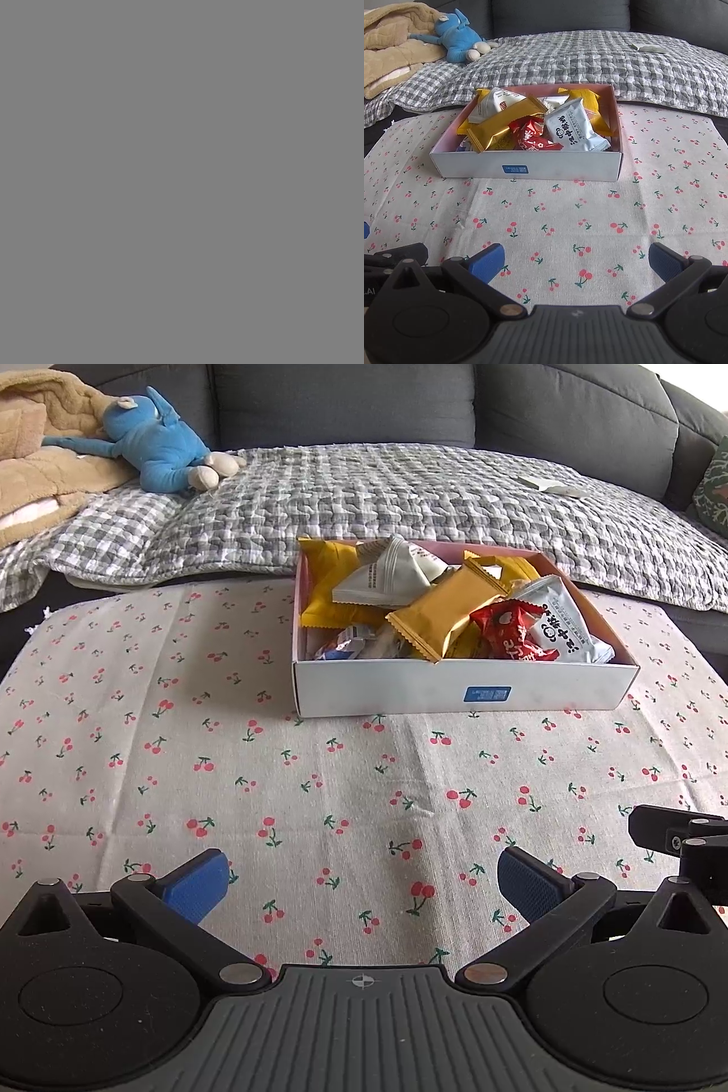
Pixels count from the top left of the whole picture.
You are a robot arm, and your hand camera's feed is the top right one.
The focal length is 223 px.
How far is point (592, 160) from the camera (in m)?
0.247
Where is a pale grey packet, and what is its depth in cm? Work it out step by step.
Location: (574, 129)
Edge pixels: (556, 143), (590, 122)
Size in pixels = sqrt((590 - 556)^2 + (143 - 122)^2) = 40 px
True size: about 4.7 cm
Depth = focal length * true size / size in pixels = 223 * 4.7 / 40 = 26.2 cm
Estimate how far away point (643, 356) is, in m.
0.038
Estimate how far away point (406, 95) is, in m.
0.431
